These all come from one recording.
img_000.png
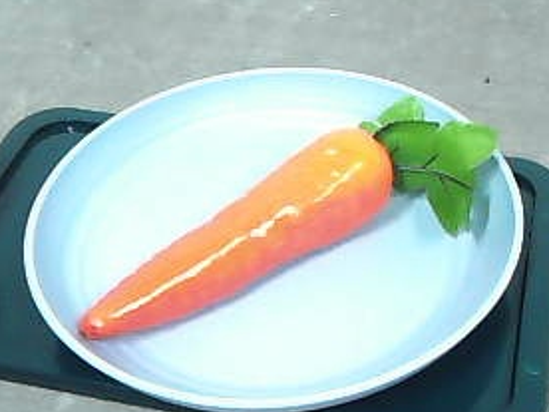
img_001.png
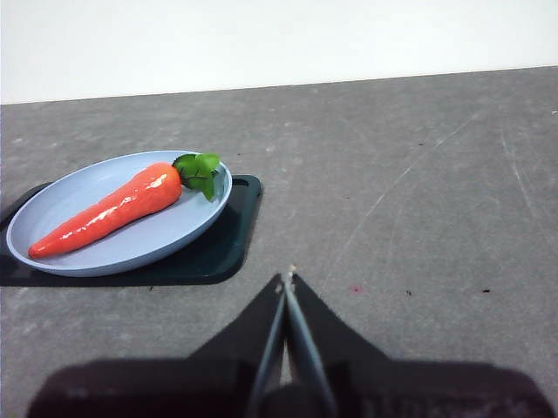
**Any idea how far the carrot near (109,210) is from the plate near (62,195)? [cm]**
8.8 cm

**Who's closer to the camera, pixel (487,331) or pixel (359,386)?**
Pixel (359,386)

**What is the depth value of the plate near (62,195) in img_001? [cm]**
39.5 cm

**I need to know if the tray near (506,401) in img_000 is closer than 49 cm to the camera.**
Yes

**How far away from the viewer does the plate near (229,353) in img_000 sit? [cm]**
33.1 cm

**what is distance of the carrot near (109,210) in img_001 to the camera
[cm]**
34.4 cm

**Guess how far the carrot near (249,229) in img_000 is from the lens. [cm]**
34.2 cm

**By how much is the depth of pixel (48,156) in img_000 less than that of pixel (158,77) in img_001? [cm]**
29.5 cm

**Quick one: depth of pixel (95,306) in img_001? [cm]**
29.4 cm

